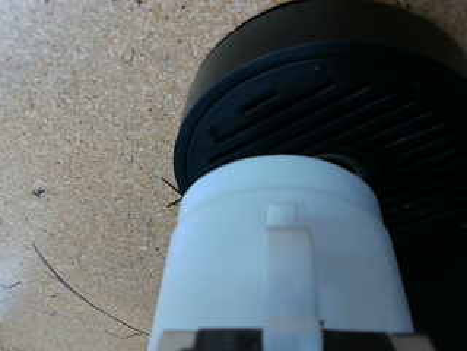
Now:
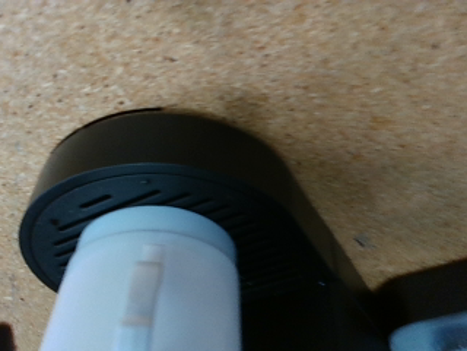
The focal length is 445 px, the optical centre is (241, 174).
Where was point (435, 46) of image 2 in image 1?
out of view
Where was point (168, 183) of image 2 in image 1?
[344, 69]
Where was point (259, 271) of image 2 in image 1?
[433, 192]
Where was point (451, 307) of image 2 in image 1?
out of view
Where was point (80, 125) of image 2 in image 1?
[234, 27]
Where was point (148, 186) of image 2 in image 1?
[320, 75]
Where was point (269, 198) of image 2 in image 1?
[466, 82]
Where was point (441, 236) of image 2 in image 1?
out of view
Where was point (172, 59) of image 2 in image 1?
out of view
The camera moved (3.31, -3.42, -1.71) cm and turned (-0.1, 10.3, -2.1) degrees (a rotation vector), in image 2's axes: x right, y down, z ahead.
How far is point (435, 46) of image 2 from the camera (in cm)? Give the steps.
Same point in image 1: out of view, so can't triangulate
Estimated depth ~ 15.2 cm
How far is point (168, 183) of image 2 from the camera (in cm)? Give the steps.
Same point in image 1: (344, 69)
Lens distortion: small
Corrected for the turn = (344, 69) rotated by (0.1, -10.3, 2.1) degrees = (266, 73)
Disparity in y = 73 - 183 = -110 px
Pixels from centre = 73 - 174 = -101 px
Depth = (focal length * move down - pixels from centre * move ahead) / disparity = (445 * (-3.42) - (-101) * (-1.71)) / (-110) = (-1521.9 - 172.71) / (-110) = -1694.61 / (-110) = 15.4 cm
